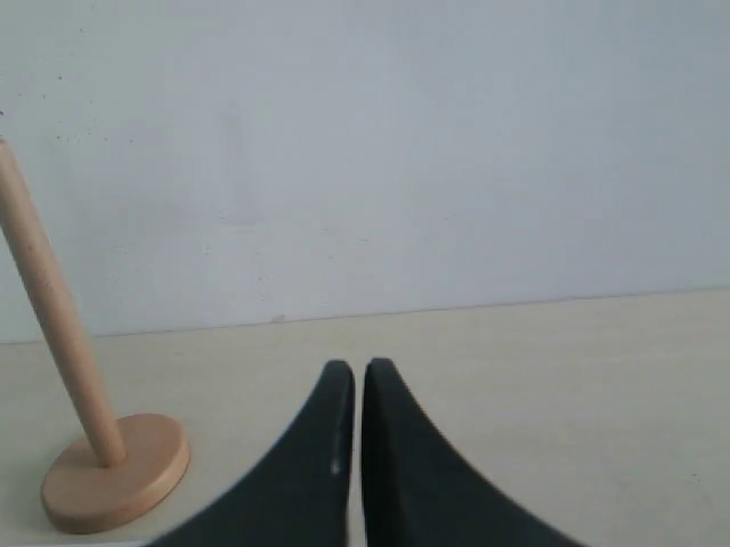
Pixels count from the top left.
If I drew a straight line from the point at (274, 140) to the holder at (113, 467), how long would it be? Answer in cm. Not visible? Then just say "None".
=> 37.4 cm
